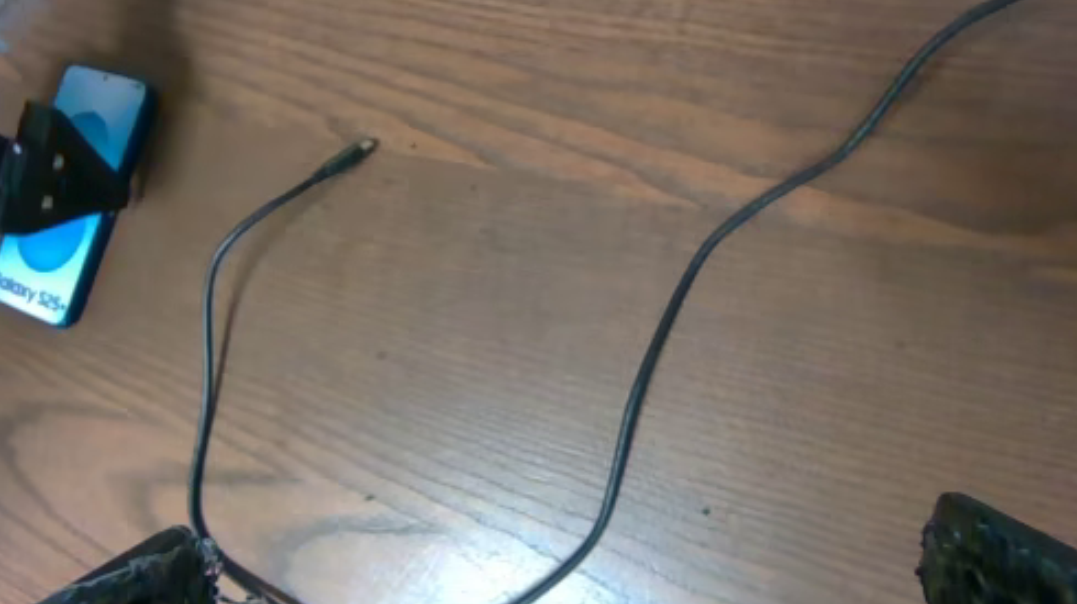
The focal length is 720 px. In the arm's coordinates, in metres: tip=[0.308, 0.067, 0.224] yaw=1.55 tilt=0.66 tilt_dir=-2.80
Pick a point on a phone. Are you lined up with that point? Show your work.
Phone: pixel (49, 260)
Where the gripper would land if it went straight down: (686, 480)
Error right in the picture ~ -0.370 m
Error up in the picture ~ 0.120 m
Picture right, in the arm's axes = (cos(yaw), sin(yaw)) = (cos(1.55), sin(1.55)) = (0.021, 1.000)
Picture up, in the arm's axes = (-sin(yaw), cos(yaw)) = (-1.000, 0.021)
Move = error right * picture right + error up * picture up = -0.370 * (0.021, 1.000) + 0.120 * (-1.000, 0.021) = (-0.128, -0.367) m
Goal = tip + move = (0.308, 0.067) + (-0.128, -0.367) = (0.180, -0.300) m
Length of the move = sqrt((-0.128)**2 + (-0.367)**2) = 0.389 m
Lined up (within 0.02 m)? 0.389 >= 0.02, so no
